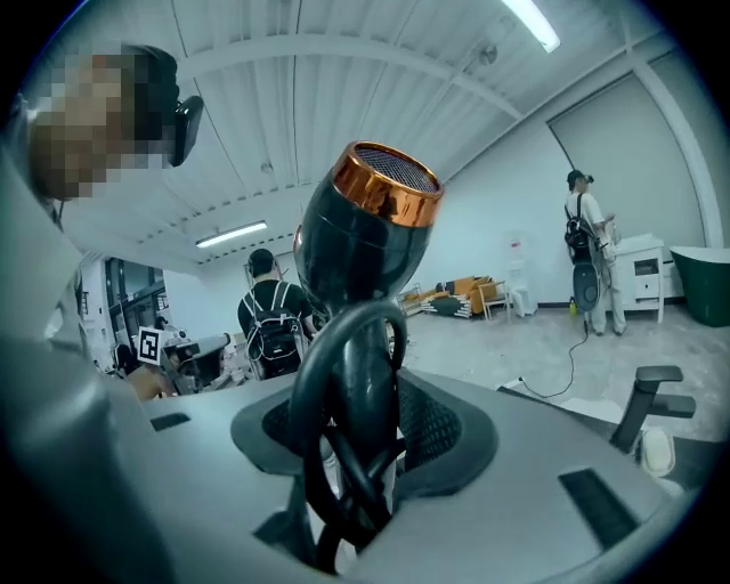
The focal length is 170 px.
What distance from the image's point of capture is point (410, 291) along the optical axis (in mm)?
4654

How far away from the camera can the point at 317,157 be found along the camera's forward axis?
1801 mm

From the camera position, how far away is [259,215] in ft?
8.27

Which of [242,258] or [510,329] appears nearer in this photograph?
[510,329]

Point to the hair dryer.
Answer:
[367,233]

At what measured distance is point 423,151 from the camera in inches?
84.82

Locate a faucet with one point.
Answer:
(650, 400)

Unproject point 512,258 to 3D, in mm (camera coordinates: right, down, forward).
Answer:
(2228, -416, 2168)

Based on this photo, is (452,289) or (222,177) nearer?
(222,177)

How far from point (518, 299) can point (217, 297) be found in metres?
6.04

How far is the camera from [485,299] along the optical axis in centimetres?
243.0

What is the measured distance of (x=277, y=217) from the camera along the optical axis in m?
2.85

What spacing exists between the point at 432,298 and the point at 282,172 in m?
3.67

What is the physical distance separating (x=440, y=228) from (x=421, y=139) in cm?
201.8

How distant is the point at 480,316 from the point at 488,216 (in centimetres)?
176.0

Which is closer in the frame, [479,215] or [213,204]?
[213,204]

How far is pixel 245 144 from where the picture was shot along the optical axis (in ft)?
3.90

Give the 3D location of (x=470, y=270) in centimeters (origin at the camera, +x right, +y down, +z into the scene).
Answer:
(208.2, -29.5, 317.4)

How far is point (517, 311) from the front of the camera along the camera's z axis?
7.008ft
